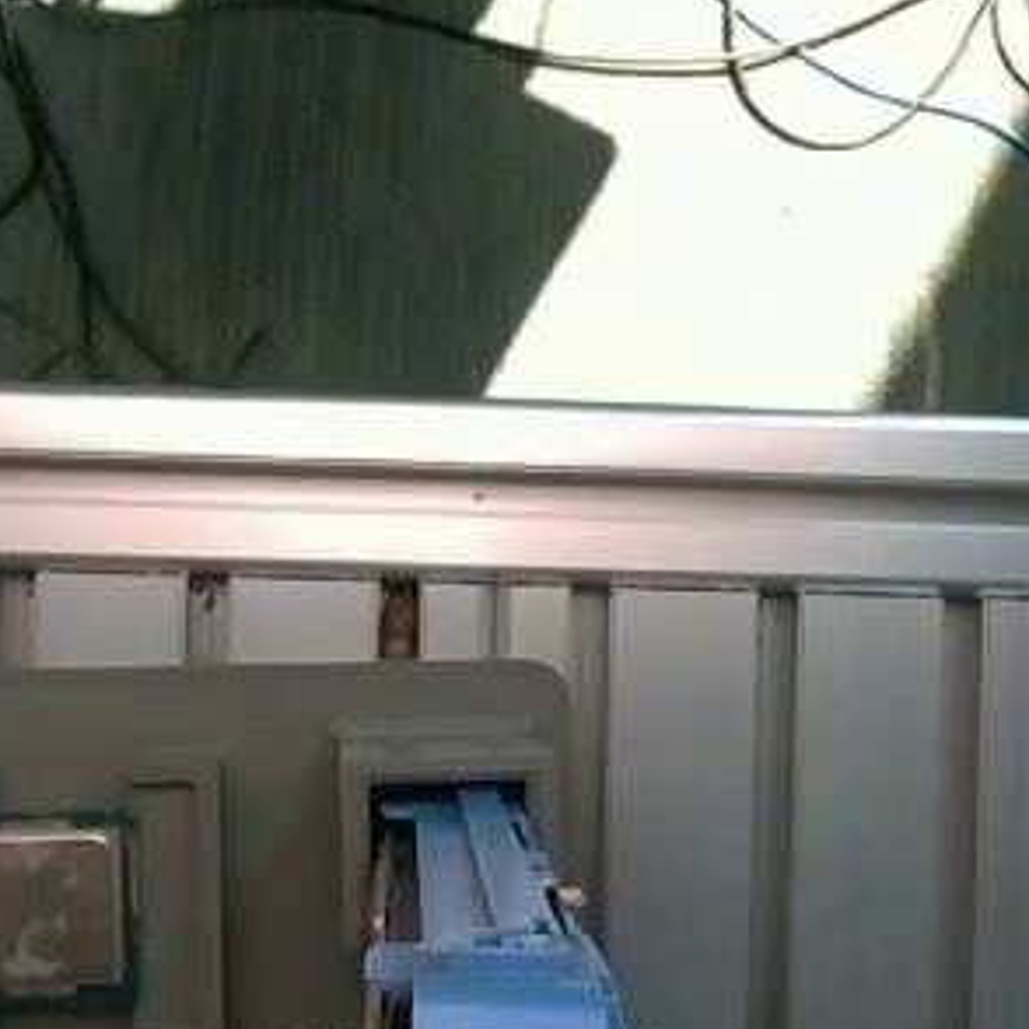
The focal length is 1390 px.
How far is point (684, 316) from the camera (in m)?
1.152
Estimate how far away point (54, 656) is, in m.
0.287
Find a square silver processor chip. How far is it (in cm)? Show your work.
Position in the image: (36, 883)
Opposite edges: (38, 824), (38, 995)
Size in pixels = 995 − 824 = 171 px
Physical size ≈ 3.3 cm
Depth = focal length × physical size ÷ size in pixels = 1390 × 3.3 ÷ 171 = 26.8 cm
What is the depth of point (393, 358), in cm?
114.1
